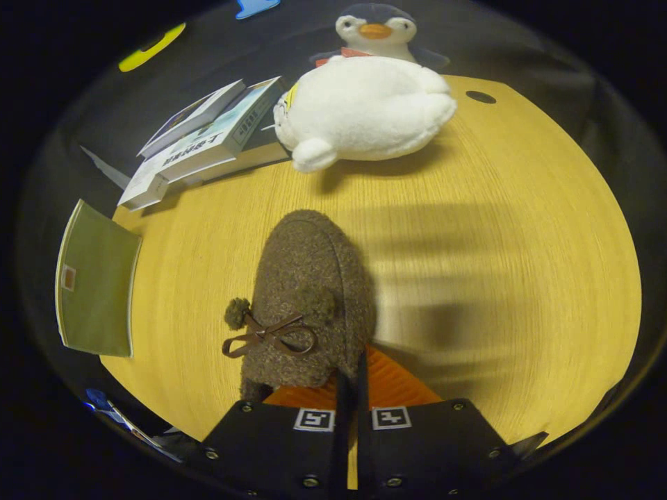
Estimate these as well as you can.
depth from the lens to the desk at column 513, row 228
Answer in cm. roughly 15.8 cm
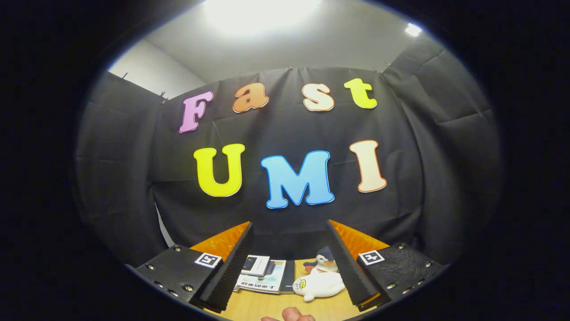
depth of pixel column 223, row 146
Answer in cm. roughly 77.3 cm
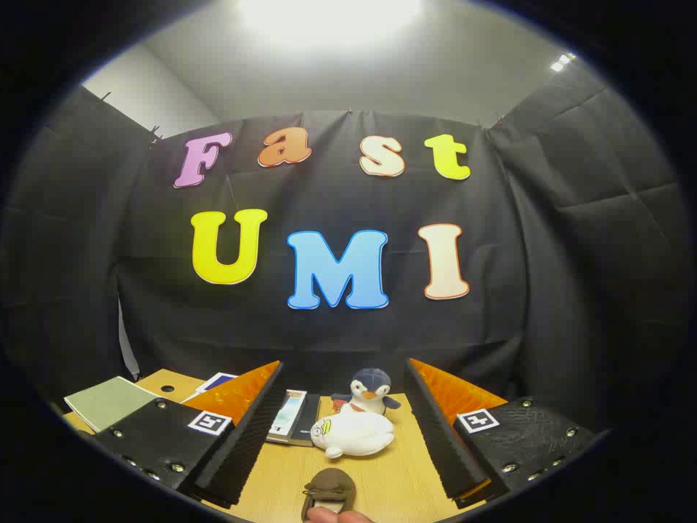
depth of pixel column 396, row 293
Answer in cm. roughly 79.2 cm
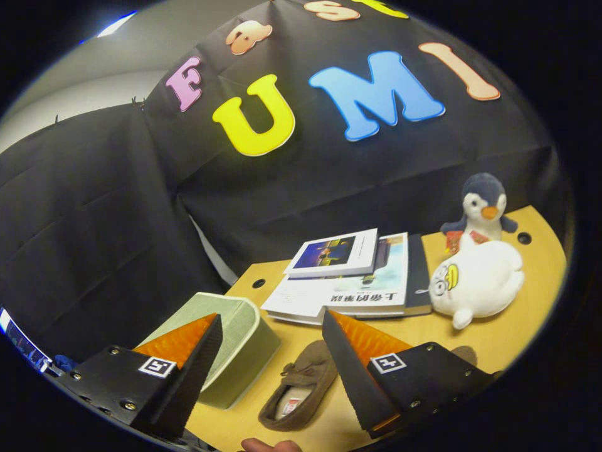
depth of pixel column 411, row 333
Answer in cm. roughly 28.5 cm
